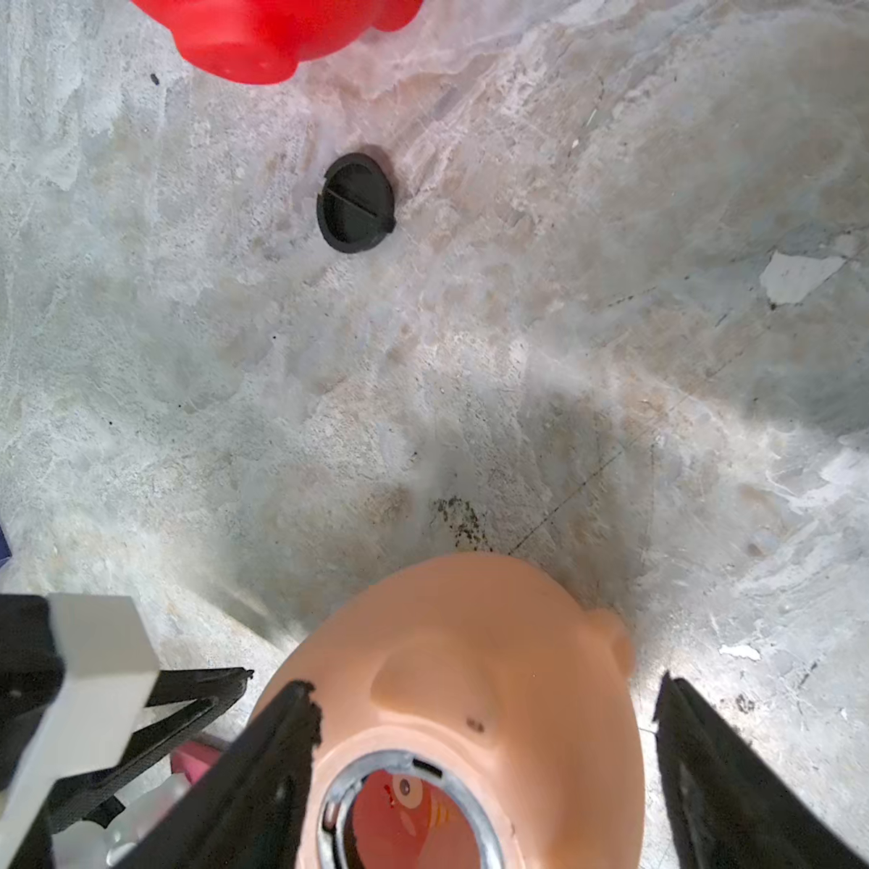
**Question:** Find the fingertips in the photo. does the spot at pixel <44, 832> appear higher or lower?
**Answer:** lower

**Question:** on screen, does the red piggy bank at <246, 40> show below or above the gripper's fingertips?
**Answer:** above

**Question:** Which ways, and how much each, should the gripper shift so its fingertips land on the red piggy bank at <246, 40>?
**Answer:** left by 6.8 cm, then up by 11.8 cm, then forward by 11.0 cm

